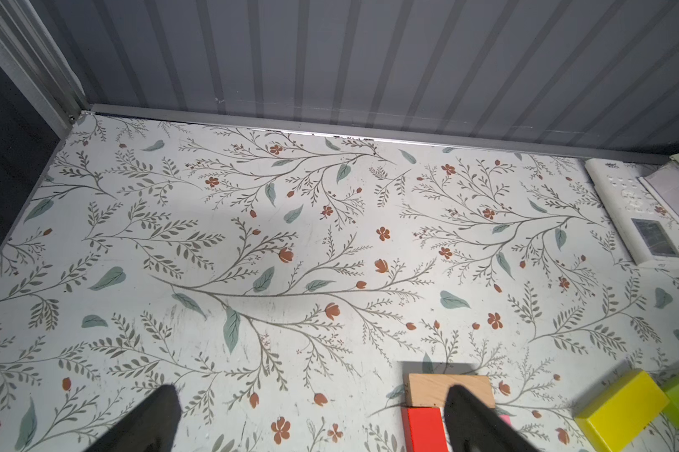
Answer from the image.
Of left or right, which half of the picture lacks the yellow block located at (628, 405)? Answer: Left
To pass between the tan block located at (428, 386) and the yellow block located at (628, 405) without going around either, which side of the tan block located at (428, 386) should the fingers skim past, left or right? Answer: Right
